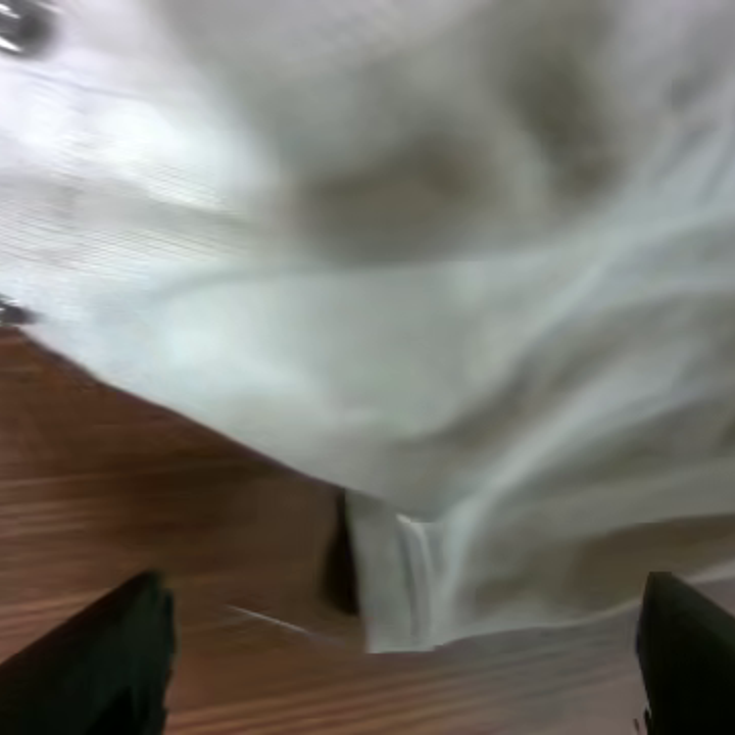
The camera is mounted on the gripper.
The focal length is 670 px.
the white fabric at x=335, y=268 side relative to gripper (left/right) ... left
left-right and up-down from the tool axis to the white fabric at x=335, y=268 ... 1.0 centimeters to the left, 4.3 centimeters up
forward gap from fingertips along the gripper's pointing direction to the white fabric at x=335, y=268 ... 2.1 centimeters
